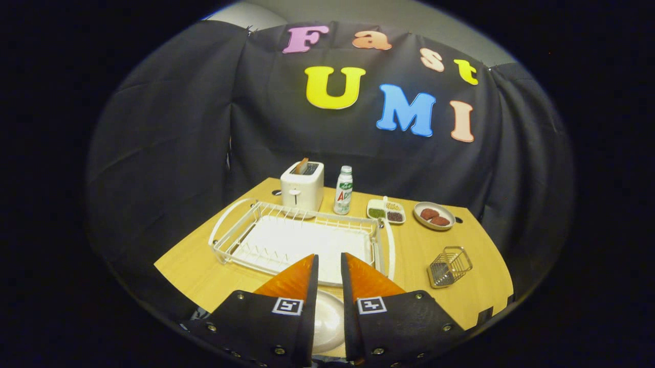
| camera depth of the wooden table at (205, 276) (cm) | 28.0 |
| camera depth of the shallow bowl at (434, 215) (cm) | 60.3 |
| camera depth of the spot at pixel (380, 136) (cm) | 81.7 |
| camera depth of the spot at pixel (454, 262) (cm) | 35.0 |
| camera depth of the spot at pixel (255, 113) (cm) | 79.8 |
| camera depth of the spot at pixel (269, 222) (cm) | 52.4 |
